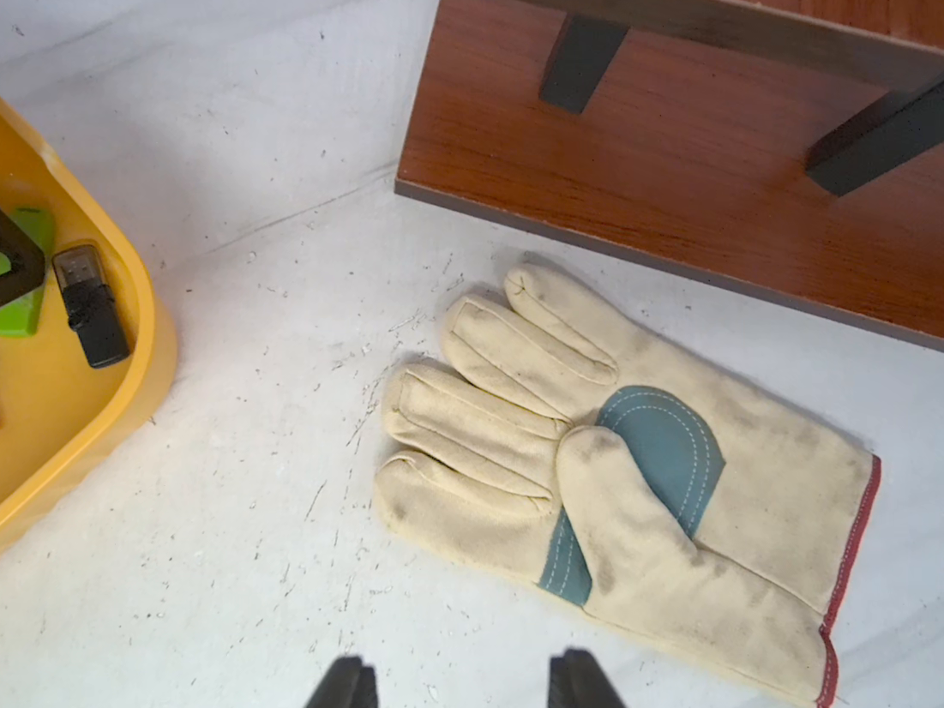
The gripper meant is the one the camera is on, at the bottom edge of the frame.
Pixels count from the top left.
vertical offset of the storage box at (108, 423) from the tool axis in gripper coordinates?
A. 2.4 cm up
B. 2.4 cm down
B. 2.4 cm down
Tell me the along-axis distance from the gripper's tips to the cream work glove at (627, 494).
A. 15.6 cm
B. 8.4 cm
A. 15.6 cm
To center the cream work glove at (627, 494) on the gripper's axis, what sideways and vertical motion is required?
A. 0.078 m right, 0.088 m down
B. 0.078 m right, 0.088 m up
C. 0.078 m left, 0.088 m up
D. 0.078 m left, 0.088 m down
A. 0.078 m right, 0.088 m down
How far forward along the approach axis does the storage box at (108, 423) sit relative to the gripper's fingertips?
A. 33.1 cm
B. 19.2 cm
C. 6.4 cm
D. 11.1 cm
D. 11.1 cm
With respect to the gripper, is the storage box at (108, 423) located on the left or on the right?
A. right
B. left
B. left
